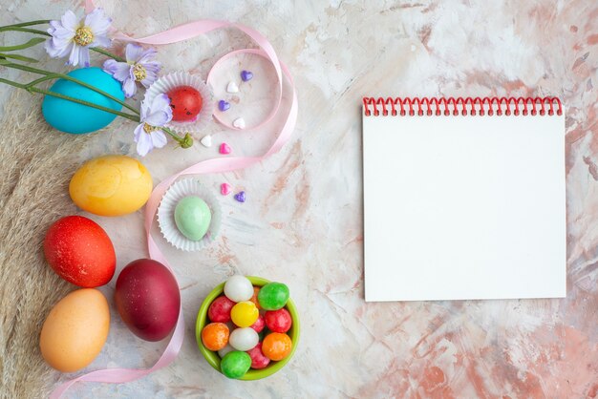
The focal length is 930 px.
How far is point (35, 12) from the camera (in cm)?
67.1
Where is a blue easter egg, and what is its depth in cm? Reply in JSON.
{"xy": [80, 112], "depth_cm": 63.4}
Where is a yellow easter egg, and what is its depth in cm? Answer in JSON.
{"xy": [111, 185], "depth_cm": 63.4}
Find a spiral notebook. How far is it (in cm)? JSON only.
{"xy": [464, 199], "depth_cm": 68.3}
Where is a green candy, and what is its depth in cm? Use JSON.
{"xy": [193, 218], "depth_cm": 64.6}
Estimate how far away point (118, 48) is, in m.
0.67
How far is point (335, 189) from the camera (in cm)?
68.1
